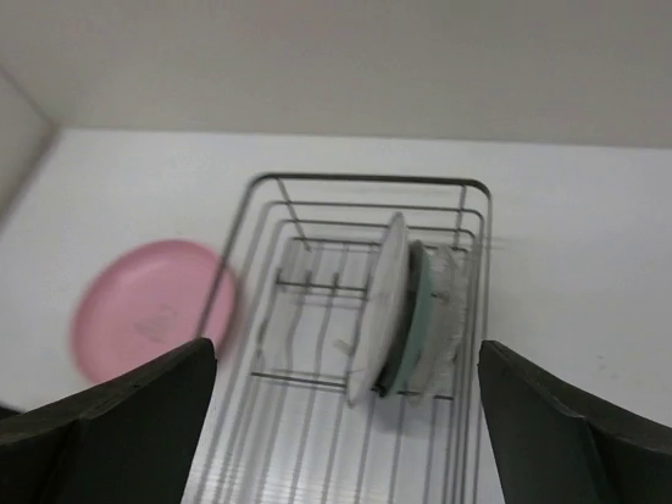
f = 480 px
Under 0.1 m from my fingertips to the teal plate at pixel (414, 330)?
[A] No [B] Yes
A
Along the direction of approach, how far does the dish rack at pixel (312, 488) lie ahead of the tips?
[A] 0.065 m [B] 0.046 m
A
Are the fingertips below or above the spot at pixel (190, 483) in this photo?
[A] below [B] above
B
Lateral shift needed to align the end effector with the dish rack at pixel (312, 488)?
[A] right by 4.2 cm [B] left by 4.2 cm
B
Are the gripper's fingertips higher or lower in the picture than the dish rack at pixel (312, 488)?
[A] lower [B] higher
B
